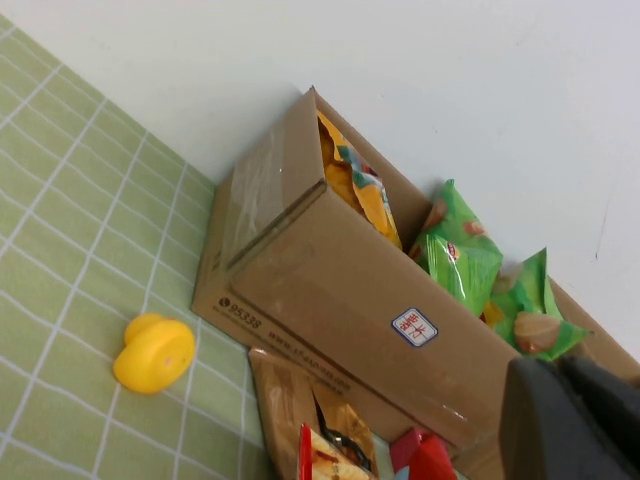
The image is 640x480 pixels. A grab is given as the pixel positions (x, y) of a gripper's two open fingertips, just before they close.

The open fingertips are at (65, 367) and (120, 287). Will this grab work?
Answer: No

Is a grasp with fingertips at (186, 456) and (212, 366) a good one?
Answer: No

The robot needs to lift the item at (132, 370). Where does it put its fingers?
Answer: [[104, 318], [179, 400]]

